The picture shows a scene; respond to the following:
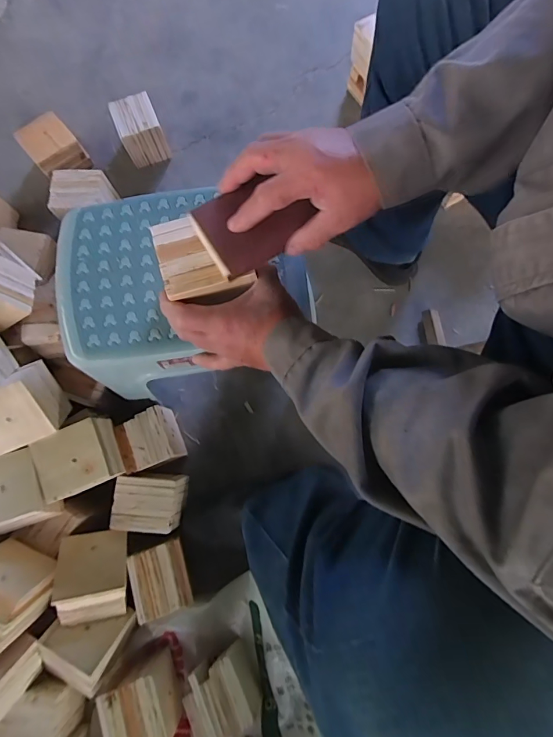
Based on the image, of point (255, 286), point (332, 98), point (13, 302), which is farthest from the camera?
point (332, 98)

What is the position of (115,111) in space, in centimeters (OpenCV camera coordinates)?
(-32.1, -51.8, 79.6)

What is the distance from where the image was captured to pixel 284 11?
37.56 inches

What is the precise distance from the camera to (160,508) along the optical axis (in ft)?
2.206

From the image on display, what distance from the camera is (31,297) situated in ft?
2.092

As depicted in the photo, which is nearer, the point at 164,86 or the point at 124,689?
the point at 124,689

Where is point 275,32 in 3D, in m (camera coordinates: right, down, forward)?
(-0.001, -0.834, 0.949)

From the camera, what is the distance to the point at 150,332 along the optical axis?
19.36 inches

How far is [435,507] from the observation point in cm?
25.4

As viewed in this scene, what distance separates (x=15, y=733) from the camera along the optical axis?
633mm

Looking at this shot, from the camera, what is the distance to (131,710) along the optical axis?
2.113 feet

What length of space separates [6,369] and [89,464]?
185 mm

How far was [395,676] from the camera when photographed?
0.237m

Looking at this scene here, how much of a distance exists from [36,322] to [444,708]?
66.7 centimetres

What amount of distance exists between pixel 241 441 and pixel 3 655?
17.06 inches

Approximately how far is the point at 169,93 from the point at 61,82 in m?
0.242

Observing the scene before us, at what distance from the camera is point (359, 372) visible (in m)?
0.317

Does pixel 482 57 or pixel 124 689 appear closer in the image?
pixel 482 57

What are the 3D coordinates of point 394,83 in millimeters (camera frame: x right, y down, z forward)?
(135, -324, 434)

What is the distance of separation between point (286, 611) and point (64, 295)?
16.97 inches

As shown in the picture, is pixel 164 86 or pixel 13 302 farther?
pixel 164 86

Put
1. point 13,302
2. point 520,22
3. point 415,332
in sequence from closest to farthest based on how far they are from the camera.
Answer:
point 520,22 → point 13,302 → point 415,332

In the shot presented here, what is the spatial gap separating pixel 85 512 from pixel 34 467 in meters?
0.127
